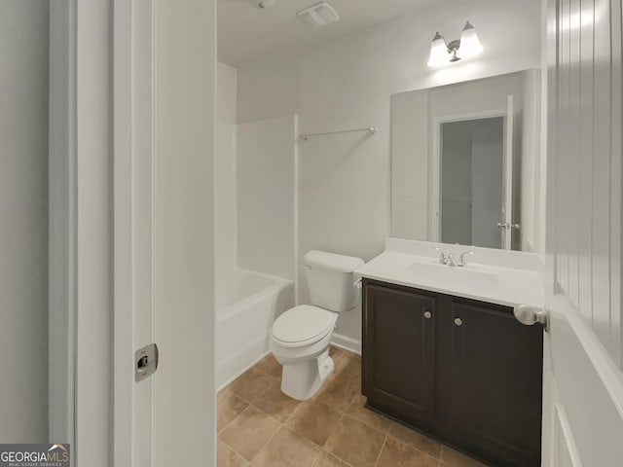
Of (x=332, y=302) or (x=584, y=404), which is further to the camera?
(x=332, y=302)

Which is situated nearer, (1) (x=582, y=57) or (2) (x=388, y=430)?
(1) (x=582, y=57)

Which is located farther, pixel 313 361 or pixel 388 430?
pixel 313 361

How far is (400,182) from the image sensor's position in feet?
6.30

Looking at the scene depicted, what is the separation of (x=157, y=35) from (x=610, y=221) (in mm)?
771

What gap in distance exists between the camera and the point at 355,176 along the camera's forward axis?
2.11 meters

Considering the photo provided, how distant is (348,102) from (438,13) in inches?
28.7

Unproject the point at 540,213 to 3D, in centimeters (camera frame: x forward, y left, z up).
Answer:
(143, -116, 10)

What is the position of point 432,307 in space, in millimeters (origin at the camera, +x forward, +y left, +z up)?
(1373, -588, -361)

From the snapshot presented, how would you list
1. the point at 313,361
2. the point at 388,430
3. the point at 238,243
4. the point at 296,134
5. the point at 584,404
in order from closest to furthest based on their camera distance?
the point at 584,404 → the point at 388,430 → the point at 313,361 → the point at 296,134 → the point at 238,243

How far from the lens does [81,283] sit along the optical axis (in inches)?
16.1

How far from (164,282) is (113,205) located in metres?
0.17

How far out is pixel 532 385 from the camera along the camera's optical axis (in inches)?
45.7

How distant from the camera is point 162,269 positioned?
531mm

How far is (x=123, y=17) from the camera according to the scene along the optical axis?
422mm

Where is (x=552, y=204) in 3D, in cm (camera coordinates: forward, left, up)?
(69, -59, 7)

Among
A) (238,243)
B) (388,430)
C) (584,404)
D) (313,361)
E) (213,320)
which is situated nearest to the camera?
(584,404)

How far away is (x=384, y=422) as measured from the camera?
5.12 feet

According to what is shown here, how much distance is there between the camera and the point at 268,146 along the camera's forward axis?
2531 millimetres

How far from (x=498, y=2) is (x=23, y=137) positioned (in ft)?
7.12

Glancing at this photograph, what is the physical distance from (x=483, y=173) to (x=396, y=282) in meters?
0.87

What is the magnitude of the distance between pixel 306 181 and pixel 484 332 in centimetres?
162

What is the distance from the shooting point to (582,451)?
474 mm
